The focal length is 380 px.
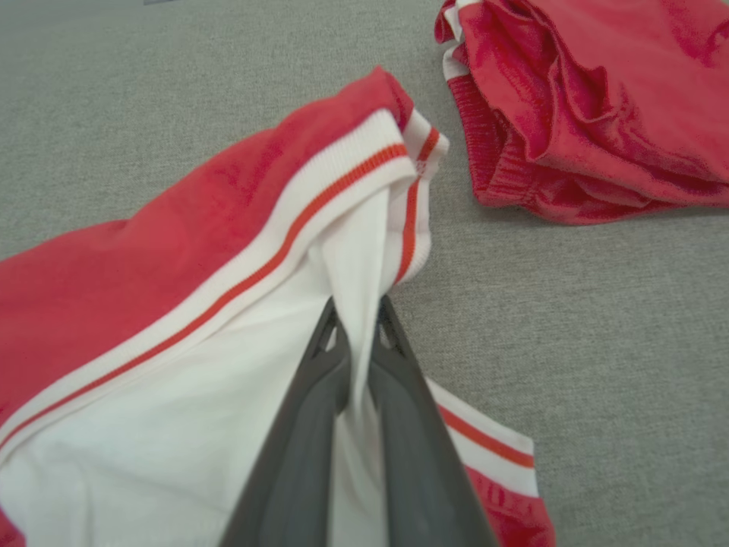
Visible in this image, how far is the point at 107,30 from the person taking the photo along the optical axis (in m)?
0.26

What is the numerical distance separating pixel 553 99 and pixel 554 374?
0.10 m

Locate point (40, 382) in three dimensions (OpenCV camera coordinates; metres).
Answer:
(-0.139, 0.047, 0.150)

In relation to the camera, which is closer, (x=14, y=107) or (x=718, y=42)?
(x=718, y=42)

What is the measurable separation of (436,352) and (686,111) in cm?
13.5

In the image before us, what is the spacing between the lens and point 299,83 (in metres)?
0.21

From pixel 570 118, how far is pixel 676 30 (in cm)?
13.0

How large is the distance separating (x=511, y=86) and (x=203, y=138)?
0.497 ft

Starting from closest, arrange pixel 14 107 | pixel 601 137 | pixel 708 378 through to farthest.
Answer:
pixel 601 137 → pixel 708 378 → pixel 14 107

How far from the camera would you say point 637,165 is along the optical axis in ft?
0.46

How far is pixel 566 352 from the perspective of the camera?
151mm

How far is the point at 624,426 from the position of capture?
141mm

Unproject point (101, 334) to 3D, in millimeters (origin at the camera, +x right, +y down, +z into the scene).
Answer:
(-114, 27, 155)

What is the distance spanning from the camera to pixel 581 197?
0.15 metres

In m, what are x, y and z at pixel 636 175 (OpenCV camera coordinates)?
(0.100, -0.036, 0.139)

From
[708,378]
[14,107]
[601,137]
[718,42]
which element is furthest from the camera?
[14,107]

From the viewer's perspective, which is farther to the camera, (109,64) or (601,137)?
(109,64)

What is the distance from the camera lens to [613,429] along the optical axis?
0.14 metres

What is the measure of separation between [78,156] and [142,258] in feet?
0.29

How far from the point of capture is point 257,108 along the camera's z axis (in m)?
0.20

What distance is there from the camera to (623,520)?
0.13 m

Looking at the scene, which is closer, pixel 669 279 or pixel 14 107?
pixel 669 279

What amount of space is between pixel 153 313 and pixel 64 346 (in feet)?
0.15
